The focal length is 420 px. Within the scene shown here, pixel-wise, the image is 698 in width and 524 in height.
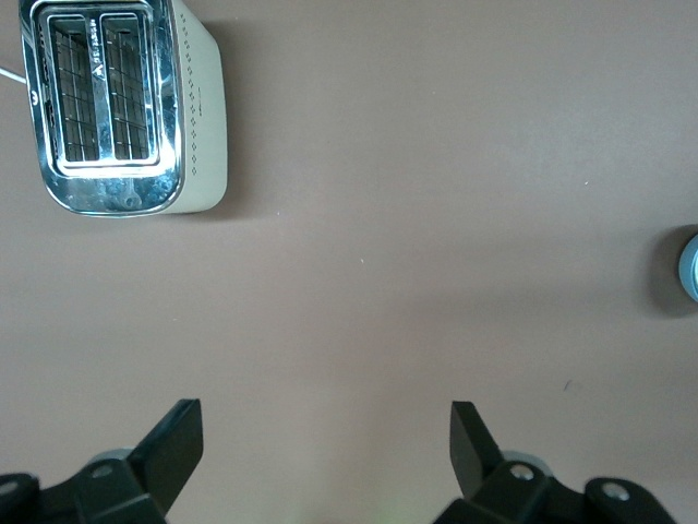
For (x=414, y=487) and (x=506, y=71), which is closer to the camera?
(x=506, y=71)

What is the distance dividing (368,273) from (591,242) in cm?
33.0

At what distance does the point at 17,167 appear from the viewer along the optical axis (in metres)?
0.603

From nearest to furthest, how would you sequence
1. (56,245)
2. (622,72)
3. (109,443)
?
(622,72)
(56,245)
(109,443)

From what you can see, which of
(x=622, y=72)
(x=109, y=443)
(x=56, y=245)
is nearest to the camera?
(x=622, y=72)

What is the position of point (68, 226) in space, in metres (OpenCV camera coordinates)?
(-0.417, -0.059, 0.615)

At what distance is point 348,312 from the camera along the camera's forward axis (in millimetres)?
631

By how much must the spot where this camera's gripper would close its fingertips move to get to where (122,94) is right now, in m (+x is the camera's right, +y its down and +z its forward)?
(-0.233, -0.245, 0.279)

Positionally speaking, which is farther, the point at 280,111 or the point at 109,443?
the point at 109,443

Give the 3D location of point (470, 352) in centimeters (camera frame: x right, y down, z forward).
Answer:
(17.9, 12.9, 63.9)

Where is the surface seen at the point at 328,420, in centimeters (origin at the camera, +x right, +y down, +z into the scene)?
(-3.7, 24.0, 65.6)

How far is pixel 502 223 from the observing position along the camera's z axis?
2.001 ft

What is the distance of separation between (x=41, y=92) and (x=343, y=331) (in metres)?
0.457

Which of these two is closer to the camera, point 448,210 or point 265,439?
point 448,210

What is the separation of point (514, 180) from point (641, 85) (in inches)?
8.44

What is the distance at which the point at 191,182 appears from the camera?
46.1 cm

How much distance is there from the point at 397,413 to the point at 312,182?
0.372 metres

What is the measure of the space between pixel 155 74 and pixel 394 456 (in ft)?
1.999

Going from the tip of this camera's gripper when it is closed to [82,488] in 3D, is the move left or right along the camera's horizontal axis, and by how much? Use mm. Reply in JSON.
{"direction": "left", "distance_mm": 54}

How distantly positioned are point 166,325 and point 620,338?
2.251 ft

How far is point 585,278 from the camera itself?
2.037 feet

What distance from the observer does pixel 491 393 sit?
0.648 meters

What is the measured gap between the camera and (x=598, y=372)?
2.107ft

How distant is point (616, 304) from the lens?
62.6cm

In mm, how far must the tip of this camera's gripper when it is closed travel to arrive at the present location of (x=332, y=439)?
539

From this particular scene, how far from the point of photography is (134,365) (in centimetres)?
64.5

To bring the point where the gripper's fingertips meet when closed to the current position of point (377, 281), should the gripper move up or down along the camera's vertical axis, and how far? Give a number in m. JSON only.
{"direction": "up", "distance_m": 0.041}
